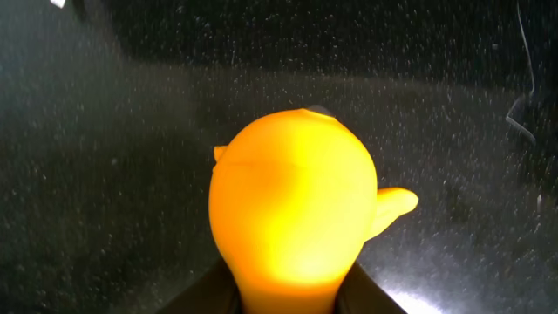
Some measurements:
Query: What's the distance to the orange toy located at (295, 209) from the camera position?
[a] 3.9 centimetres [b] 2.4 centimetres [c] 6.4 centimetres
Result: c
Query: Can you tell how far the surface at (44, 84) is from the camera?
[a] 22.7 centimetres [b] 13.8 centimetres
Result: a
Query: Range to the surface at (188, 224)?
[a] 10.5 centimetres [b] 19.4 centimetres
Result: b
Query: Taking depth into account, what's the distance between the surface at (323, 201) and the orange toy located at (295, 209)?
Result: 0.7 centimetres
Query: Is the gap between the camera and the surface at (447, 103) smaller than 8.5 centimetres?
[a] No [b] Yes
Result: a
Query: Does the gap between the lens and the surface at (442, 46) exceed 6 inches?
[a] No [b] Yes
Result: b
